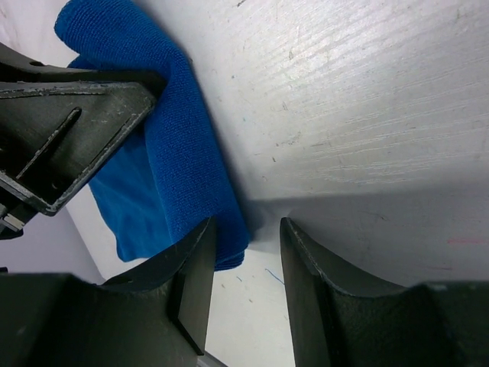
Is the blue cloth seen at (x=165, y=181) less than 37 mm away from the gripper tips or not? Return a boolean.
False
